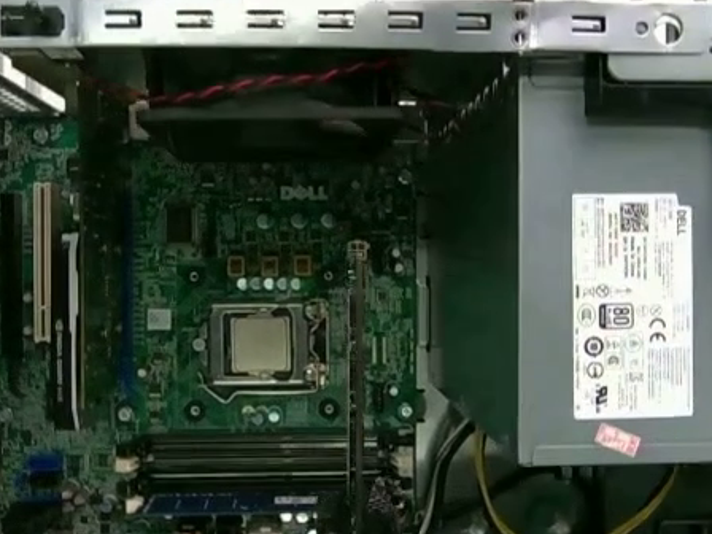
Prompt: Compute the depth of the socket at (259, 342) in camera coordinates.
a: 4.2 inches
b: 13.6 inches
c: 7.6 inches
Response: b: 13.6 inches

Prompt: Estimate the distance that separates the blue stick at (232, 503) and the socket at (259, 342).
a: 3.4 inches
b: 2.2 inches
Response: a: 3.4 inches

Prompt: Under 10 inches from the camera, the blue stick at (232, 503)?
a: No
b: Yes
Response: a: No

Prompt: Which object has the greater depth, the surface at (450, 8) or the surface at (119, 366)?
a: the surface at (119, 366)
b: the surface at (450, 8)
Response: a: the surface at (119, 366)

